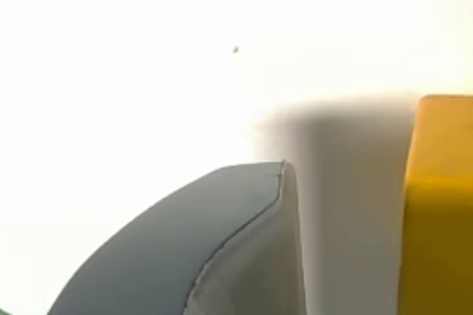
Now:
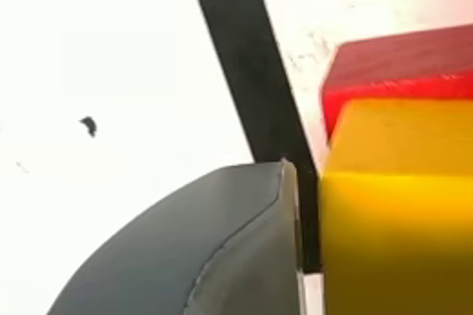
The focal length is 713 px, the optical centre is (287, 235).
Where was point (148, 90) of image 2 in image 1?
out of view
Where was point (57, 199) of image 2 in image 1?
out of view
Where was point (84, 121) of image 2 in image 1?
out of view
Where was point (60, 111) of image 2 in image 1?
out of view
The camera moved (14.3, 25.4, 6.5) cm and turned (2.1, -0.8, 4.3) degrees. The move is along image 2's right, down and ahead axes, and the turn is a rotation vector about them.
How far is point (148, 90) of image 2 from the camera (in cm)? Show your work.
In image 1: out of view, so can't triangulate
Estimated depth ≈ 21.2 cm
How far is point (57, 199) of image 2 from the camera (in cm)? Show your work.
In image 1: out of view, so can't triangulate
Estimated depth ≈ 23.8 cm
